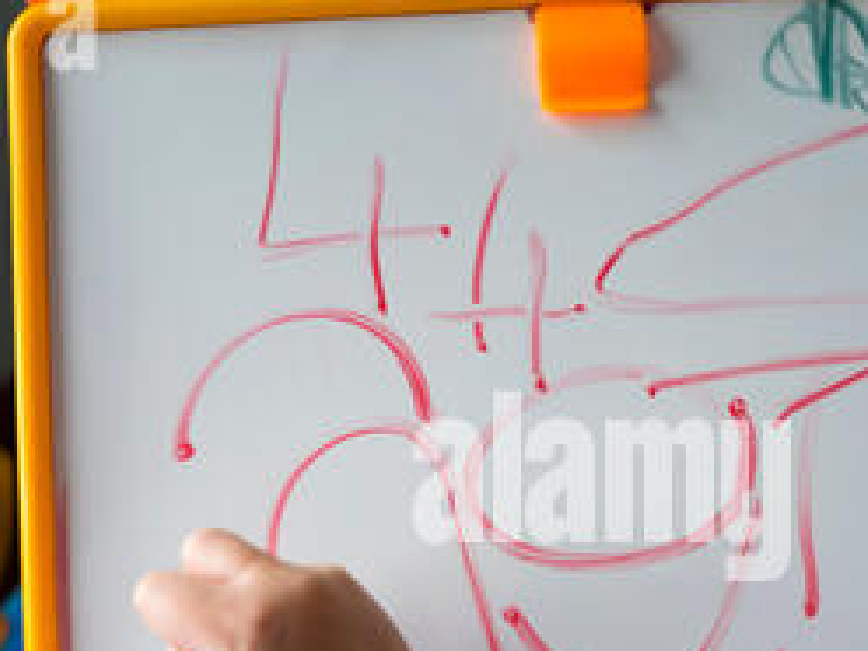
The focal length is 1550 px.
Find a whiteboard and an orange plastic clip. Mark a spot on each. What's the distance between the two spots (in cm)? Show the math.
Whiteboard: at (603, 334), depth: about 48.6 cm
Orange plastic clip: at (593, 57), depth: about 47.4 cm
Gap in the image plane: about 8.3 cm
Depth gap = 48.6 - 47.4 = 1.2 cm
Total distance = sqrt(gap in the image plane^2 + depth gap^2) = sqrt(8.3^2 + 1.2^2) = 8.4 cm
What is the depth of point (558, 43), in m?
0.47
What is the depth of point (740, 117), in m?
0.48
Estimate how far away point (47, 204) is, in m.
0.48
